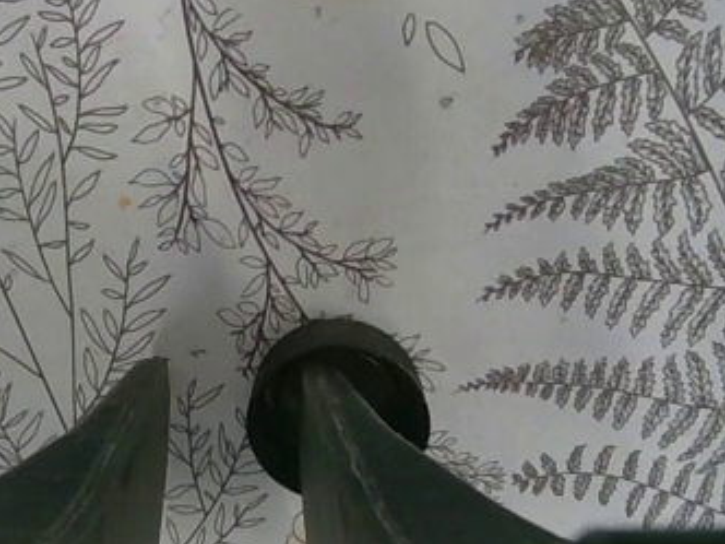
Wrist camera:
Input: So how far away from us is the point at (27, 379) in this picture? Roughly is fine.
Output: roughly 15 cm
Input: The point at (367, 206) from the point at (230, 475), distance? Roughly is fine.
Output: roughly 6 cm
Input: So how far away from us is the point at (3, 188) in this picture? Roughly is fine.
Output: roughly 14 cm
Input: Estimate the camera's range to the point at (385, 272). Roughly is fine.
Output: roughly 15 cm
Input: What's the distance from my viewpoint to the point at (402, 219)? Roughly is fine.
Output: roughly 14 cm
